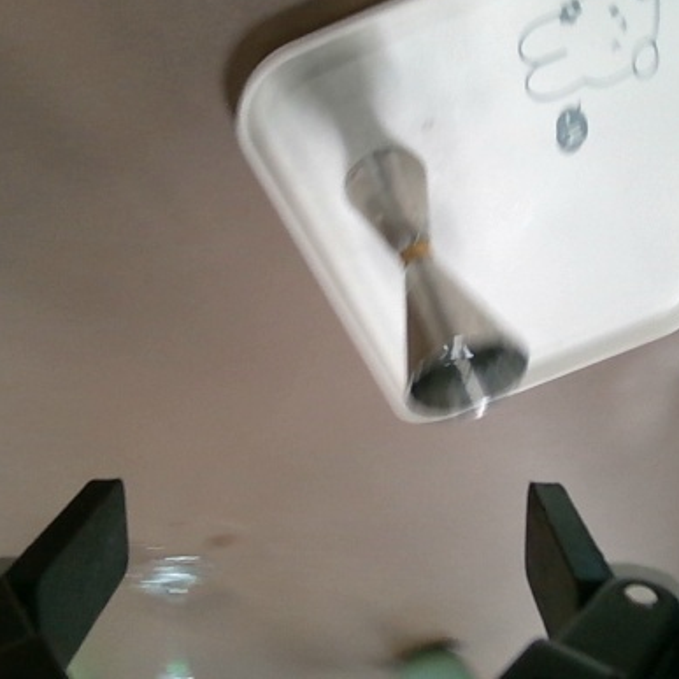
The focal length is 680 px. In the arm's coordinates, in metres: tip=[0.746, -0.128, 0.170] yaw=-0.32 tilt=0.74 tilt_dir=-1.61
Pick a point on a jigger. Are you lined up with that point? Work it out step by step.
Jigger: at (462, 362)
Going straight down, the gripper lands at: (239, 136)
Offset right in the image ≈ 0.060 m
Offset up in the image ≈ -0.035 m
Image right, in the arm's axes = (cos(yaw), sin(yaw)) = (cos(-0.32), sin(-0.32)) = (0.949, -0.315)
Image up, in the arm's axes = (-sin(yaw), cos(yaw)) = (0.315, 0.949)
Move = offset right * image right + offset up * image up = 0.060 * (0.949, -0.315) + (-0.035) * (0.315, 0.949) = (0.046, -0.052) m
Goal = tip + move = (0.746, -0.128) + (0.046, -0.052) = (0.792, -0.180) m
Distance to move = sqrt(0.046^2 + (-0.052)^2) = 0.069 m
Lined up (within 0.02 m)? 0.069 >= 0.02, so no
